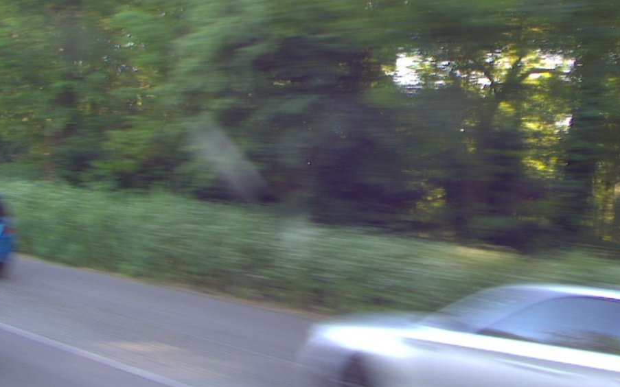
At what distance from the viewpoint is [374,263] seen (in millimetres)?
10912

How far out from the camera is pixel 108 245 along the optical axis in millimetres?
14436

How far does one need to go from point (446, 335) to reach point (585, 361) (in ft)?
3.49

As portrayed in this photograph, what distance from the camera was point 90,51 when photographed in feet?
79.9

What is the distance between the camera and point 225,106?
40.3ft

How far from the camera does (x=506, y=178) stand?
1450 centimetres

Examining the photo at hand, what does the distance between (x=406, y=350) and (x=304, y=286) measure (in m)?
6.40

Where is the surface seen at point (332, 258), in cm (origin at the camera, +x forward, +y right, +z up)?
(1135, 39, -105)

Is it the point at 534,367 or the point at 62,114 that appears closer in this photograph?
the point at 534,367

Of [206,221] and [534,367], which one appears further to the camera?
[206,221]

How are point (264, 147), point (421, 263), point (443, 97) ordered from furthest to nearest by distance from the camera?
point (264, 147), point (421, 263), point (443, 97)

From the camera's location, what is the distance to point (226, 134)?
12.8m

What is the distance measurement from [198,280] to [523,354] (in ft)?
30.9

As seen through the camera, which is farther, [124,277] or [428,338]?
[124,277]

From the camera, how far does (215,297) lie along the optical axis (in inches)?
484

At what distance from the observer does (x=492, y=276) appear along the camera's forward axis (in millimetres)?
9746

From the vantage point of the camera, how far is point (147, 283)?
42.9 ft

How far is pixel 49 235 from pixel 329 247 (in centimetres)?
734

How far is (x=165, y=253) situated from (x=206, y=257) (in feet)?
4.04

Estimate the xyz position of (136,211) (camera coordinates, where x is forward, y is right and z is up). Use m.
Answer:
(14.73, -3.62, -0.39)

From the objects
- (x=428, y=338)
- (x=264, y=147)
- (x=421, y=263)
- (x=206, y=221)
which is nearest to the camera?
(x=428, y=338)

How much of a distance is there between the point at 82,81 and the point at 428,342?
1843 centimetres

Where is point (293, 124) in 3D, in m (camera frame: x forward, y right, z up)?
(12.38, -0.28, 1.18)
